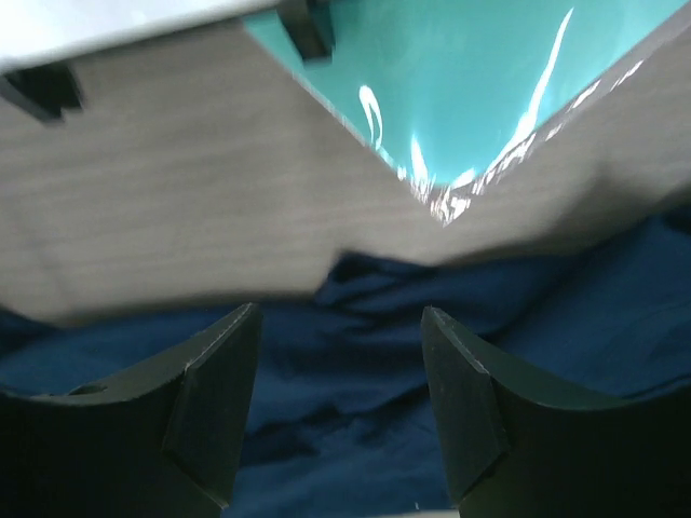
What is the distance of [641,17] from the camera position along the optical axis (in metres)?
0.163

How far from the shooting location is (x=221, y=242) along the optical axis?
10.24 inches

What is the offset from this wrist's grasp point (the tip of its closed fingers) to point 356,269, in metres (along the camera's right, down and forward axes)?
(0.008, -0.012, 0.095)

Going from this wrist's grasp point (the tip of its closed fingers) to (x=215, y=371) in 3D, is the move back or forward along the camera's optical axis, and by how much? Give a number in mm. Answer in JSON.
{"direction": "back", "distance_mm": 53}

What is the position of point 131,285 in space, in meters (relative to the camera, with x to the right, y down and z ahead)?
(-0.151, 0.019, 0.294)

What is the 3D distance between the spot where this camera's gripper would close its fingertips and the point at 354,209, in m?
0.094

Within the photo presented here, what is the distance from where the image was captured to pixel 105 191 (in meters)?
0.257

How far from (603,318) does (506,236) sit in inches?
2.34

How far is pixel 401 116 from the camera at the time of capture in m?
0.200

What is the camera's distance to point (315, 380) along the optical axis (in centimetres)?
25.9

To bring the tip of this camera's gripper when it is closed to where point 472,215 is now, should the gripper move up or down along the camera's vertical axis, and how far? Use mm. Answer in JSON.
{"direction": "up", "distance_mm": 40}

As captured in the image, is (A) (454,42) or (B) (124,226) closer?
(A) (454,42)

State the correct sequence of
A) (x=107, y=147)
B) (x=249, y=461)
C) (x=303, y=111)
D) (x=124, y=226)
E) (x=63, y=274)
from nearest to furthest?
(x=303, y=111) < (x=107, y=147) < (x=124, y=226) < (x=63, y=274) < (x=249, y=461)

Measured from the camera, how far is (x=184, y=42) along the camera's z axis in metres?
0.202

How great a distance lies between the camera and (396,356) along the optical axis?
0.252m

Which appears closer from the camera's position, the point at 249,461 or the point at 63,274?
the point at 63,274

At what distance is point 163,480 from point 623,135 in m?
0.214

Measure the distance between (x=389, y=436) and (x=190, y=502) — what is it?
0.658 ft

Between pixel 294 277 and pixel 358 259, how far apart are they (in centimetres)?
4.5

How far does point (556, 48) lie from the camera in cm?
17.3

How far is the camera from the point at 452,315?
23.1 cm

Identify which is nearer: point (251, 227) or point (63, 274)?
point (251, 227)

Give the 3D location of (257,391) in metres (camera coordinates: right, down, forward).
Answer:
(-0.059, 0.088, 0.278)

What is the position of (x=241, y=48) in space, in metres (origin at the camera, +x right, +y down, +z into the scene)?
(-0.050, -0.100, 0.198)

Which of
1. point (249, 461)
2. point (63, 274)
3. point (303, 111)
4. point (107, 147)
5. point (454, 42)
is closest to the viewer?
point (454, 42)

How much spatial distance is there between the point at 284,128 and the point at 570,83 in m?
0.133

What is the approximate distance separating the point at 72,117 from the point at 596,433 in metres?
0.279
